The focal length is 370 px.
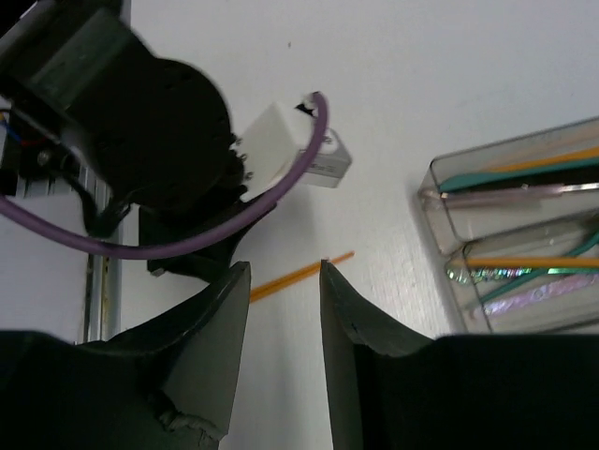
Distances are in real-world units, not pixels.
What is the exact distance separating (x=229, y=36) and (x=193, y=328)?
0.469 meters

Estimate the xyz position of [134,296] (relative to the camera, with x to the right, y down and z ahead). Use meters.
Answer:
(-0.169, 0.067, 0.373)

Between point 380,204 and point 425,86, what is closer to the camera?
point 380,204

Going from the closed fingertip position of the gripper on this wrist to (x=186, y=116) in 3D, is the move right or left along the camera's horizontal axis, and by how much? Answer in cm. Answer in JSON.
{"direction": "left", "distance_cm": 3.8}

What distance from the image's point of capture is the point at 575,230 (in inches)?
13.22

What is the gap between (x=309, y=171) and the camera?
24.2 cm

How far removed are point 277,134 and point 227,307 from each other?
0.521 ft

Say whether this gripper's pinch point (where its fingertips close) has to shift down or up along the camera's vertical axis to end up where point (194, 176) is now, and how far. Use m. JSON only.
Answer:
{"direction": "up", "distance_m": 0.040}

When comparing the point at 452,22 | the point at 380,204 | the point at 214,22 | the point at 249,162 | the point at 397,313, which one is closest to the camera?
the point at 249,162

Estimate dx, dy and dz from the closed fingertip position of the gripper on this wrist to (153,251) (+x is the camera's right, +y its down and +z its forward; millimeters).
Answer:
(-67, -6, 35)

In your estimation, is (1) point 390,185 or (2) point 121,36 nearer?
(2) point 121,36

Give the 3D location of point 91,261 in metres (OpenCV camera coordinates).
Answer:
(-0.226, 0.033, 0.394)

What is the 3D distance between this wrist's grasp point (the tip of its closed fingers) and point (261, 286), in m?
0.214

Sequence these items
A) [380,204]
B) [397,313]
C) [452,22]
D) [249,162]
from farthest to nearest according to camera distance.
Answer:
[452,22] → [380,204] → [397,313] → [249,162]

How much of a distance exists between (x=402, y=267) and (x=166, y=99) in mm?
273

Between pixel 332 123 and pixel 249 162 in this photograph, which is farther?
pixel 332 123

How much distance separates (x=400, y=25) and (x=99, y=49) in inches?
16.12

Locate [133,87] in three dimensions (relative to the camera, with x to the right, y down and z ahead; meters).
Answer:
(-0.058, -0.050, 0.128)

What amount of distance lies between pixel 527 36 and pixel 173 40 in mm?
425

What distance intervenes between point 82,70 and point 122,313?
0.306 meters

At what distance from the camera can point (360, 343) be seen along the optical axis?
70 millimetres

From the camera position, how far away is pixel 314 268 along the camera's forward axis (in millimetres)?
357

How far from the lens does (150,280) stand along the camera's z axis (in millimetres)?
376

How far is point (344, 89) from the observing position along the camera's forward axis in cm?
41.6

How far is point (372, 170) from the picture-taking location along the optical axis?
383 mm

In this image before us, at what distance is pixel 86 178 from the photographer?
16.33 inches

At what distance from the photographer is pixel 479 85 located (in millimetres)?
397
